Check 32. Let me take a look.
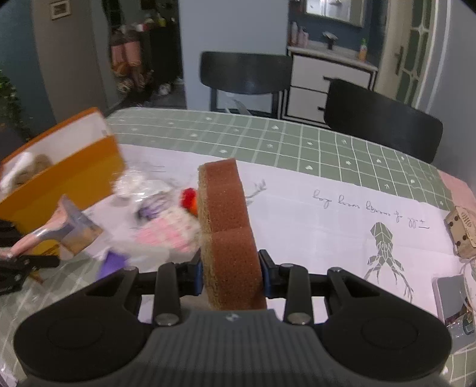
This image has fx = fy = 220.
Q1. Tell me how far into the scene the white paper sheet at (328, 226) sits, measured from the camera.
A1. ~34.1 centimetres

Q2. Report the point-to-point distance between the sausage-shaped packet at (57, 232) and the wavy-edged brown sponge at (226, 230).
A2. ~19.9 centimetres

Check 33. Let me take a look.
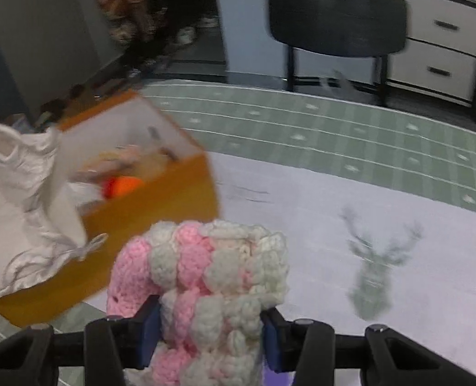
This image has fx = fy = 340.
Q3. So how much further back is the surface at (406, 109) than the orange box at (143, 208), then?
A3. ~143.5 centimetres

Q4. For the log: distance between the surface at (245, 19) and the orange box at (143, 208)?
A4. ~184.0 centimetres

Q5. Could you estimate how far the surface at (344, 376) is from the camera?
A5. ~28.1 centimetres

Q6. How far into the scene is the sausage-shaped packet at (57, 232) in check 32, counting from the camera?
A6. ~18.0 centimetres

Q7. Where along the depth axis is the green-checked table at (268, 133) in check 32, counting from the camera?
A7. ~54.0 centimetres

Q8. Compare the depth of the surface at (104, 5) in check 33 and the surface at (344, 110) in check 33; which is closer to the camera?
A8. the surface at (344, 110) in check 33

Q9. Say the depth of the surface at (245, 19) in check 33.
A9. ~184.3 centimetres

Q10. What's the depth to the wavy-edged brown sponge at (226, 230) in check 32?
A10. ~11.7 centimetres

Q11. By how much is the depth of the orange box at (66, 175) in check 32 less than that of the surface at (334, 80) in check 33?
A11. 45.9 centimetres

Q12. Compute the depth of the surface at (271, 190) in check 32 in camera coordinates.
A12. ~40.0 centimetres

